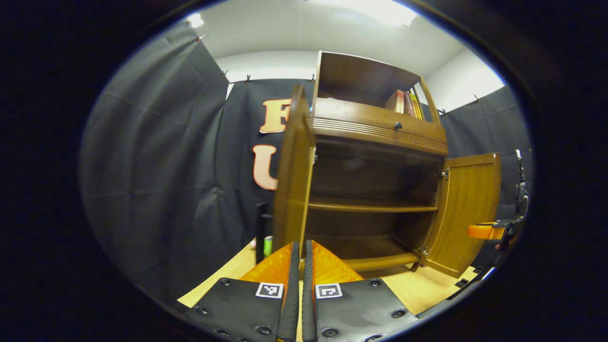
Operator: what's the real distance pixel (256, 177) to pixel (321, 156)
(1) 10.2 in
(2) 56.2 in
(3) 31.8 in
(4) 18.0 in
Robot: 4
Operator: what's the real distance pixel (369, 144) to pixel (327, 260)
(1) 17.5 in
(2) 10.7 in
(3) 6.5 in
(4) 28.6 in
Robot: 1
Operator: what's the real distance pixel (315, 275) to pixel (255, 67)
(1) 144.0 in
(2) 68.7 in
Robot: 2
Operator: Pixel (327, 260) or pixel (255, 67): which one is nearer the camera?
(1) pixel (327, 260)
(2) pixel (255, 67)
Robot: 1
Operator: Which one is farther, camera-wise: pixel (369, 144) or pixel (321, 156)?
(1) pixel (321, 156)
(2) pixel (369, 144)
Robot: 1
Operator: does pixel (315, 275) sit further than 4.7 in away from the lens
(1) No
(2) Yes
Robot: 1
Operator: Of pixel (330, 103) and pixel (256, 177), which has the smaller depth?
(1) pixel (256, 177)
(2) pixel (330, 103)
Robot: 2
